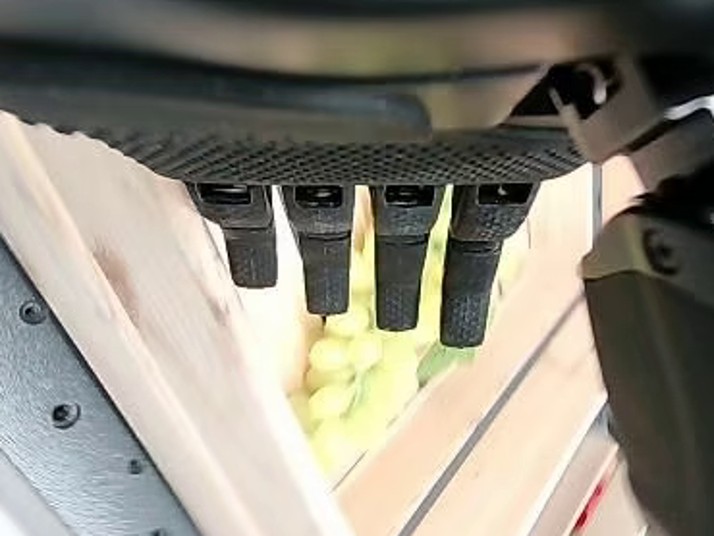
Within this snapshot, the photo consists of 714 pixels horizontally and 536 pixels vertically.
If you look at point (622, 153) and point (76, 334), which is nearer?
point (622, 153)

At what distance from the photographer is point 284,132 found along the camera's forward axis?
6.7 centimetres

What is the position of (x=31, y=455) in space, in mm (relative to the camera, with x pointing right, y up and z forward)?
(-137, -79, 235)

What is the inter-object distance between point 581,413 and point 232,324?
33.3 cm

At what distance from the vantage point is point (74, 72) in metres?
0.057

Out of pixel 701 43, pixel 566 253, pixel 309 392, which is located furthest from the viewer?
pixel 566 253

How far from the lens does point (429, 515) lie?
0.357 metres

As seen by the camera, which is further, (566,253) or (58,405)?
(566,253)

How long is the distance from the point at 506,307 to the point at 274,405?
340 millimetres

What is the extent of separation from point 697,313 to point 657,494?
3.2cm

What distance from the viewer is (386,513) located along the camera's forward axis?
1.154 ft

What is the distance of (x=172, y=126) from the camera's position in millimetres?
66

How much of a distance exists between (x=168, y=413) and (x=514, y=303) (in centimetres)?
32.9

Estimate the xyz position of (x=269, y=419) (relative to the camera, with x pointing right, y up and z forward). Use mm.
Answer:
(-25, -43, 163)

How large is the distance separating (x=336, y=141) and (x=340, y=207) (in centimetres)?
5.9

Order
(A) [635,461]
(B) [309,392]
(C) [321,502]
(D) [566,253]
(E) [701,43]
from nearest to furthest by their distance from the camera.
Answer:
(E) [701,43] < (A) [635,461] < (C) [321,502] < (B) [309,392] < (D) [566,253]

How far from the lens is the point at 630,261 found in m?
0.067

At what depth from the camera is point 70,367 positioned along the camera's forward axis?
9.53 inches

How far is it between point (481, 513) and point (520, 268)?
0.672 ft

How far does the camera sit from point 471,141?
0.080m

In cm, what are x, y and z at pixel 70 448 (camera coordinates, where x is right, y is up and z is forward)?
(-12.6, -7.9, 24.6)

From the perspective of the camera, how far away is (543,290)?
48.9 cm
